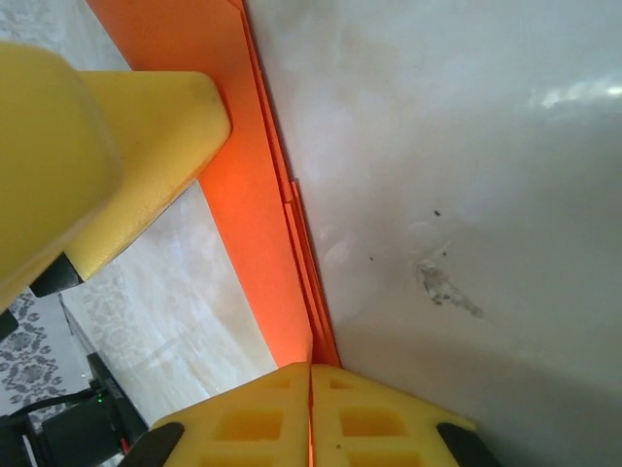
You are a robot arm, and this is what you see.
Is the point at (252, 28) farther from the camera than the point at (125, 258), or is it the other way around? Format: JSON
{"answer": "point at (125, 258)"}
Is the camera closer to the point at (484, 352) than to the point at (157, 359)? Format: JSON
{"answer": true}
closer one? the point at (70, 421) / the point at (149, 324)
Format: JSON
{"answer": "point at (149, 324)"}
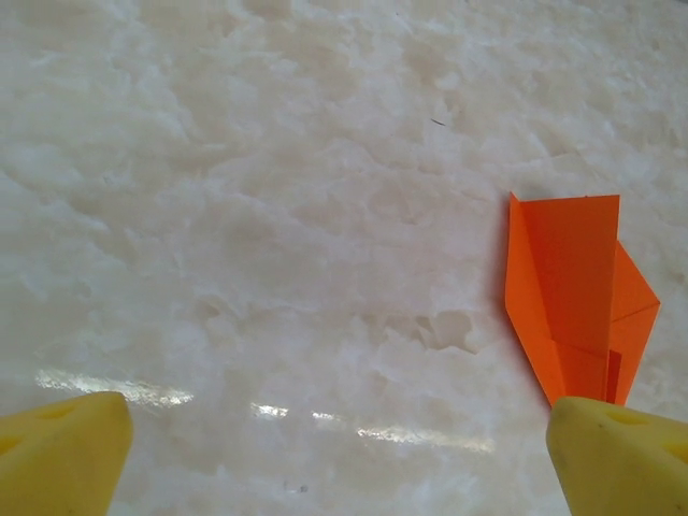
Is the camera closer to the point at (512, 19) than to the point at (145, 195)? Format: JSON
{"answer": false}
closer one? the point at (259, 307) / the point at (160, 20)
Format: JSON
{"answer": "point at (259, 307)"}
